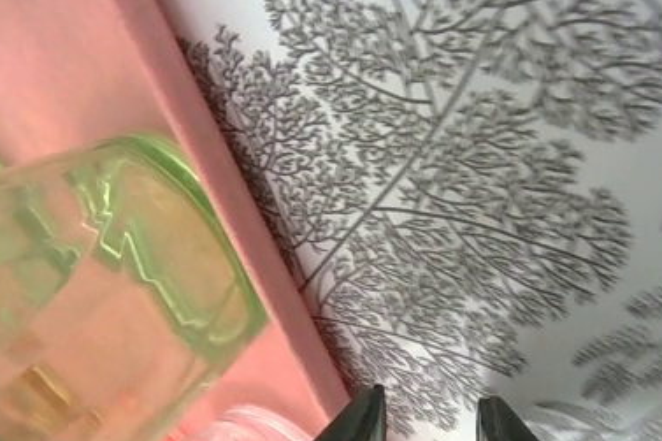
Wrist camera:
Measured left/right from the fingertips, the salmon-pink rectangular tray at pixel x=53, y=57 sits 90 mm to the left.
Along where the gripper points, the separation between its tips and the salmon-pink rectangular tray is 71 mm.
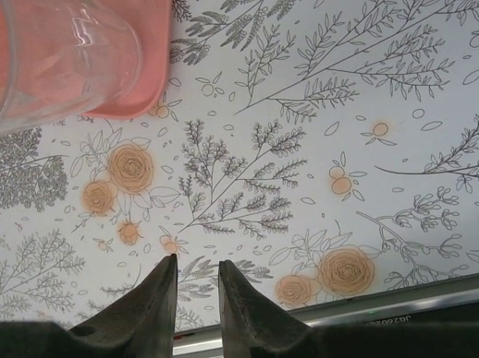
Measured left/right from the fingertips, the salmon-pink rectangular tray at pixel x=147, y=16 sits 35 mm to the left.
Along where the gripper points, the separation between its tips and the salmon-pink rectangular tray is 177 mm.
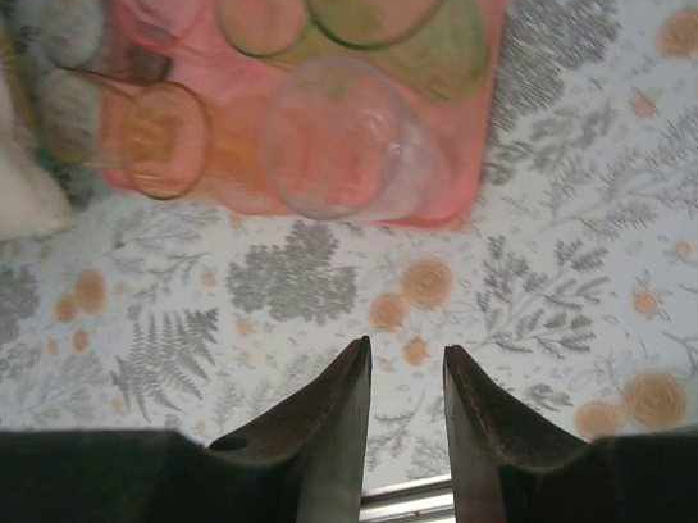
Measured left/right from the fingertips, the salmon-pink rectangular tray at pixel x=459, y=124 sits 35 mm to the right.
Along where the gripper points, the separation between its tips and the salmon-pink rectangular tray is 252 mm.
